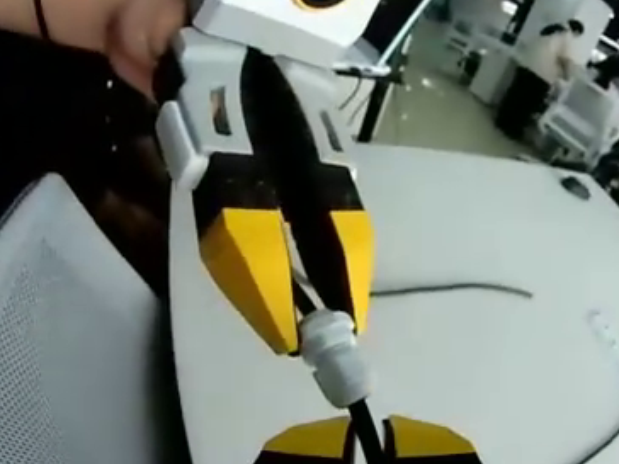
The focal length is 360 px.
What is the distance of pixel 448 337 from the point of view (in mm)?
378

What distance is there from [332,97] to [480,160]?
695mm

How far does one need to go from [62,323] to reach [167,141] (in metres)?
0.20

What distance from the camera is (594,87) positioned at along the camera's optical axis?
69.51 inches

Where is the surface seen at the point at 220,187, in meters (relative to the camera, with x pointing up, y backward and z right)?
(0.014, -0.114, -0.029)

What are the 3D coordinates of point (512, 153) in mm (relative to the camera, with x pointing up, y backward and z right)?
(718, -2782, 1782)

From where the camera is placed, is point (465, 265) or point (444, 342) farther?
point (465, 265)

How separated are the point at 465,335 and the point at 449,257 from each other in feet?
0.43

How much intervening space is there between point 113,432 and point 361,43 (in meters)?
0.70

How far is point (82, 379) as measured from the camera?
0.730ft

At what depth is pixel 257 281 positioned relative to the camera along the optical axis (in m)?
0.11

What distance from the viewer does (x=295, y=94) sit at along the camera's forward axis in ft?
0.52

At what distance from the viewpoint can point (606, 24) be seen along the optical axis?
10.899 feet

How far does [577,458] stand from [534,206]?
0.53m

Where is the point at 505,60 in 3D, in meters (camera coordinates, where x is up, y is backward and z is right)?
(1.906, -3.161, 2.059)

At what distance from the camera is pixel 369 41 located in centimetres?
59.5

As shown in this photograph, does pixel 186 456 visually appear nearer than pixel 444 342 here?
Yes

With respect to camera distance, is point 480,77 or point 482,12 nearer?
point 480,77

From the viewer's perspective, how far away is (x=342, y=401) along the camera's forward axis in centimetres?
10.5

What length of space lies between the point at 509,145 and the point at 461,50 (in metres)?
1.80

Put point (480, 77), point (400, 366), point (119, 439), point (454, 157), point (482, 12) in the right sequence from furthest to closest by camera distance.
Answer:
point (482, 12), point (480, 77), point (454, 157), point (400, 366), point (119, 439)

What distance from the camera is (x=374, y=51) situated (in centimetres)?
57.0

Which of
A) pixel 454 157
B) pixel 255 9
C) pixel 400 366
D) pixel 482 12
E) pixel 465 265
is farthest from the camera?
pixel 482 12
